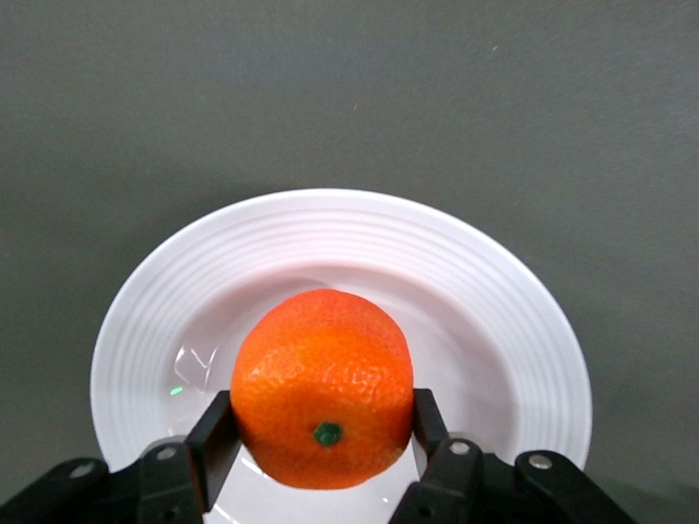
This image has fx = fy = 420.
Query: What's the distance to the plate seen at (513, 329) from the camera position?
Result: 17.6 centimetres
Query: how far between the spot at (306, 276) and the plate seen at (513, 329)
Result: 9.0 centimetres
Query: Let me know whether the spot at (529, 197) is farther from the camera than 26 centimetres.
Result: No
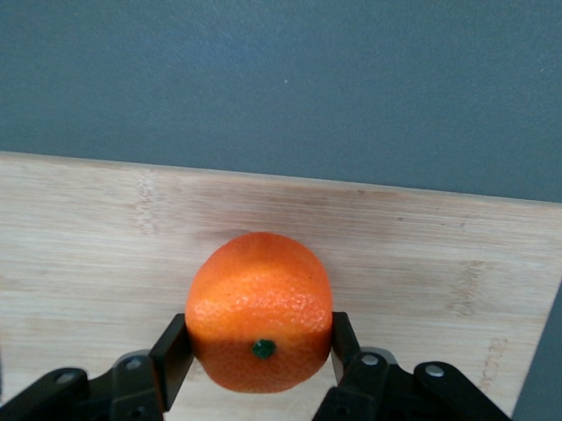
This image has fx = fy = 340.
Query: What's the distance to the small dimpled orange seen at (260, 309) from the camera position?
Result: 12.9 centimetres
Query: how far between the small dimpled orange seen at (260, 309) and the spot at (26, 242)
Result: 13.9 centimetres
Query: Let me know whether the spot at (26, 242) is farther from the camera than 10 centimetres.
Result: Yes
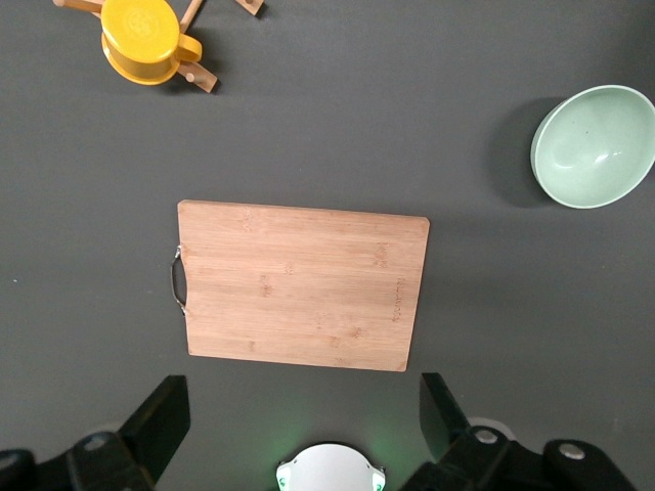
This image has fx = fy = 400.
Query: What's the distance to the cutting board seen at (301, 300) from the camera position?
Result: 56.1 centimetres
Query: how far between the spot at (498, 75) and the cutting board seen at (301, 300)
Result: 37.9 centimetres
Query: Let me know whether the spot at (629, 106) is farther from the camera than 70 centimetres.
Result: No
